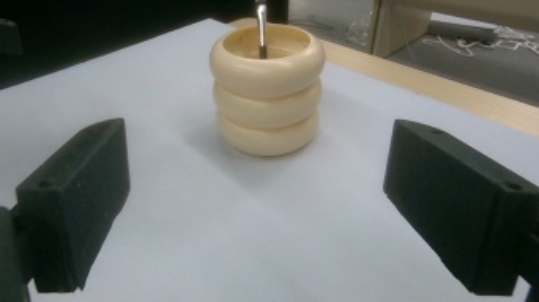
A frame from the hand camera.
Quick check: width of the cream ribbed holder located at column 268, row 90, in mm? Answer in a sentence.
Side to side, the width of the cream ribbed holder located at column 268, row 90 is about 95 millimetres.
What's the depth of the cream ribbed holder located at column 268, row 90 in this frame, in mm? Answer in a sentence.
In this image, the depth of the cream ribbed holder located at column 268, row 90 is roughly 279 millimetres.
